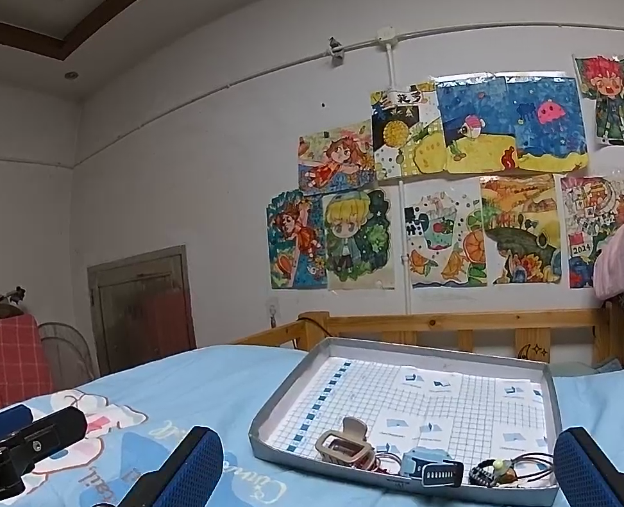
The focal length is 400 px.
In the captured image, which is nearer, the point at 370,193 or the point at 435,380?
the point at 435,380

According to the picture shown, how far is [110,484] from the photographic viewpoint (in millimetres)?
325

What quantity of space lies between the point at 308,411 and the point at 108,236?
2076 millimetres

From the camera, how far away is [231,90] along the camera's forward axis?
172.8 cm

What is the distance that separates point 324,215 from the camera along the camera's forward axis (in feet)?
4.891

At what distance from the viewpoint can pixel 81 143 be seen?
2.373 meters

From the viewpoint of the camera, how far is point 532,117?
3.771 ft

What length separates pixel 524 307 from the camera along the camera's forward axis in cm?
115.7

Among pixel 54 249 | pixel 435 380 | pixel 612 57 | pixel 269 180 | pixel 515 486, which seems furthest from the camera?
pixel 54 249

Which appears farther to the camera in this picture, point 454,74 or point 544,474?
point 454,74

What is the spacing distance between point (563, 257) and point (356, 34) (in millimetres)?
1171

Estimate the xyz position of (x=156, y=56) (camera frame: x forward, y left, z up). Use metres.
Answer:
(2.026, 0.966, 1.195)

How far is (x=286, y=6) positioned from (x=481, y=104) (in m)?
1.049

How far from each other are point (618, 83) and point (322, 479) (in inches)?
59.24

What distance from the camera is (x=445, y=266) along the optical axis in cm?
128.2

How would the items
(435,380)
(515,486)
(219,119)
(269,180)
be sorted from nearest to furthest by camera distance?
(515,486), (435,380), (269,180), (219,119)

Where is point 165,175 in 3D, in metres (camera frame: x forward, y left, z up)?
(1.905, 0.756, 0.414)

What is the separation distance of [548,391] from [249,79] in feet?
5.585

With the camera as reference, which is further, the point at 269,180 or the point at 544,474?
the point at 269,180

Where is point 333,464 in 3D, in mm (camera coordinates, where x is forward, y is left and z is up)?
(371, -16, -218)

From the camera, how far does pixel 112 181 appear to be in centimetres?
214.1

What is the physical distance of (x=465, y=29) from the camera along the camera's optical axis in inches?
49.36

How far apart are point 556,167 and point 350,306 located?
2.914 feet
